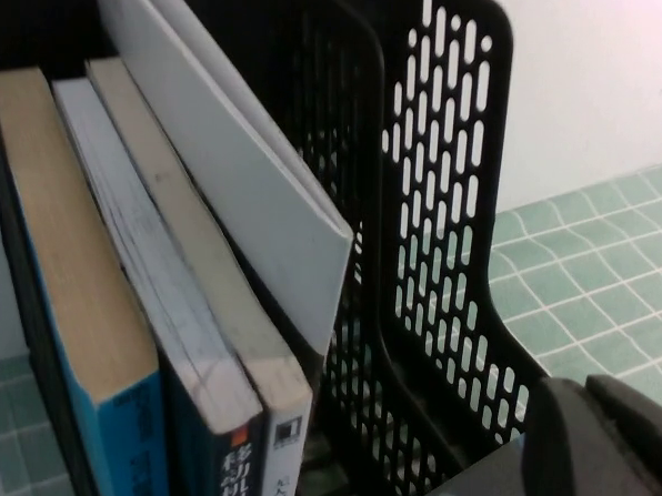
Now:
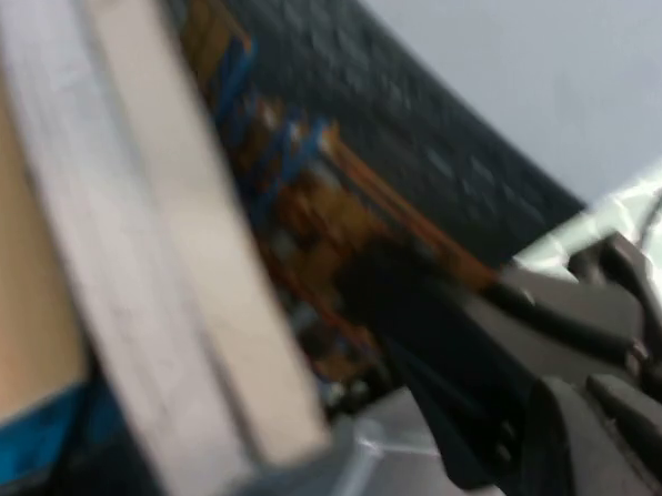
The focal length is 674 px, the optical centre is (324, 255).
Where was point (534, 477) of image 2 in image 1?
on the gripper
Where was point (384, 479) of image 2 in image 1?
out of view
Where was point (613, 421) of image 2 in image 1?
on the gripper
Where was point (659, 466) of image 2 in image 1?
on the gripper
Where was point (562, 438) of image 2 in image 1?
on the gripper
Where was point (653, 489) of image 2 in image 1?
on the gripper
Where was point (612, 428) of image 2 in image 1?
on the gripper
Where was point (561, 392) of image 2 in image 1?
on the gripper
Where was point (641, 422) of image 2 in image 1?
on the gripper
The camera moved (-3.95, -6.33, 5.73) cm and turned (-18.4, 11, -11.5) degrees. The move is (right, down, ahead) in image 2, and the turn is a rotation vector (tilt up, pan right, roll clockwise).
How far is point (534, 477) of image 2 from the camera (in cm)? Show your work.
Same point in image 1: it moves with the camera, so can't triangulate
Depth ~ 10.9 cm
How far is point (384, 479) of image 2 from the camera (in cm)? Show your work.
Same point in image 1: out of view, so can't triangulate
Depth ~ 30.3 cm
